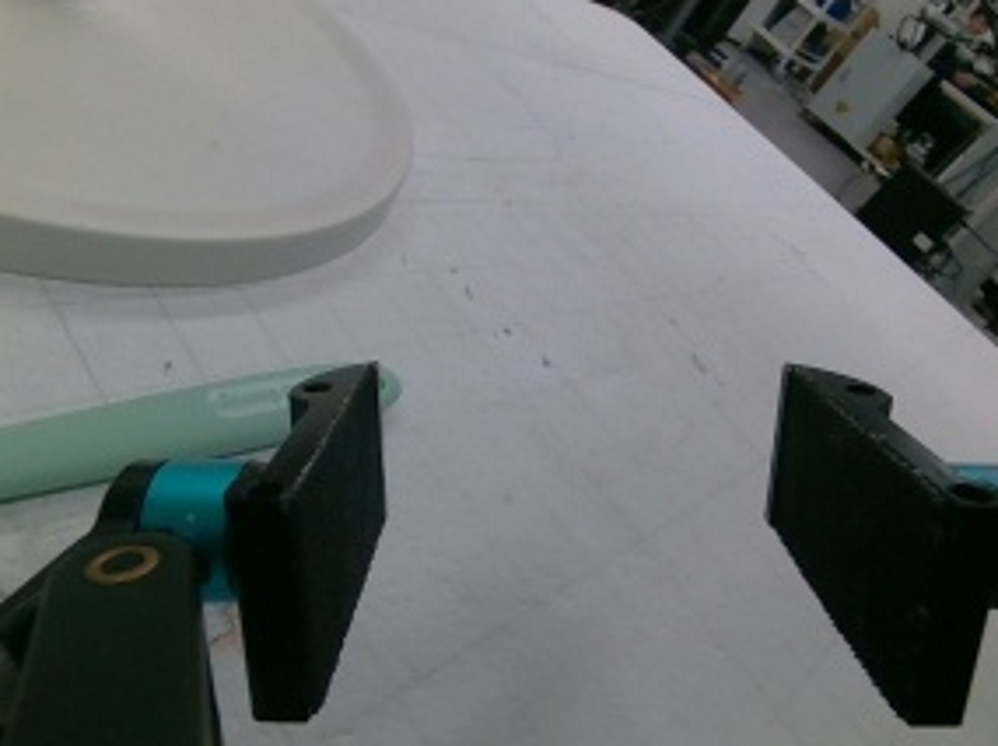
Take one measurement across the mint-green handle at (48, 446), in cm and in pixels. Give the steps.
Physical size ≈ 1.1 cm
Edge pixels: (43, 421), (57, 490)
Apparent size = √((57 - 43)² + (490 - 421)²) = 70 px
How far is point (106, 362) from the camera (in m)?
0.140
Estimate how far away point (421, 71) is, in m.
0.321
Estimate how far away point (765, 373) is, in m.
0.292
